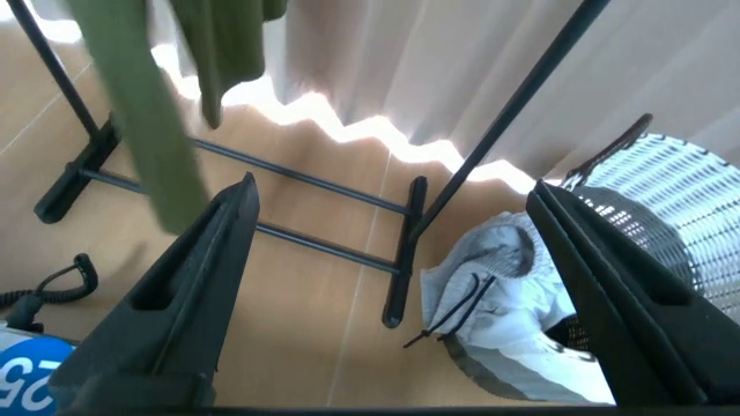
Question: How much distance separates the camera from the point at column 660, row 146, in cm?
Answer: The point at column 660, row 146 appears at a camera distance of 55.6 cm.

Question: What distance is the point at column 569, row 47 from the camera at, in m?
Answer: Looking through the camera, the point at column 569, row 47 is about 0.412 m away.

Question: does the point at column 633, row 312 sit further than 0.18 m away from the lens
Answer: no

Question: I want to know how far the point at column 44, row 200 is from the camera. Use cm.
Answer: In camera coordinates, the point at column 44, row 200 has a depth of 68.5 cm.

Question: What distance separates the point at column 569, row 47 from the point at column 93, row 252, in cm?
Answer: In the real scene, the point at column 569, row 47 and the point at column 93, row 252 are separated by 81.8 cm, point to point.

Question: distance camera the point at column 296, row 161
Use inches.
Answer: The camera sees the point at column 296, row 161 at a depth of 33.6 in.

